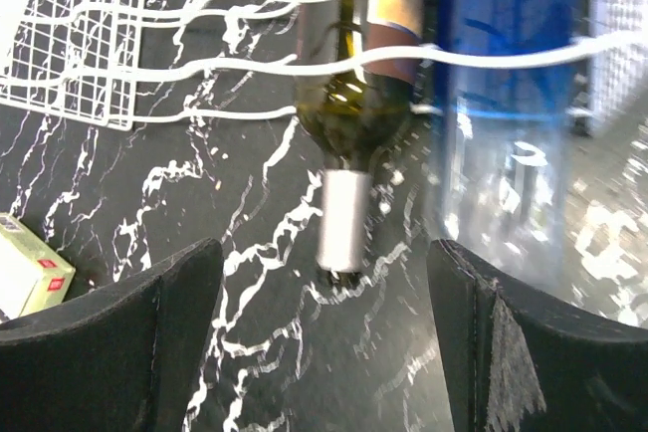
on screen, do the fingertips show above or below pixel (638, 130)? In the photo, the fingertips are below pixel (638, 130).
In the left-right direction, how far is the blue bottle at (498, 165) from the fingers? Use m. 0.083 m right, roughly.
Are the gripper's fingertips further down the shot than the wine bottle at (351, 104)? Yes.
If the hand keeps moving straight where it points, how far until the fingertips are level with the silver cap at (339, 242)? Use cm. 6.1 cm more.
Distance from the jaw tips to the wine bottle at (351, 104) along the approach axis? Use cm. About 11.5 cm along the axis.
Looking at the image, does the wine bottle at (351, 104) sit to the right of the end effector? Yes
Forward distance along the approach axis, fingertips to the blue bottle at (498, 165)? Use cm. 6.6 cm from the fingertips.
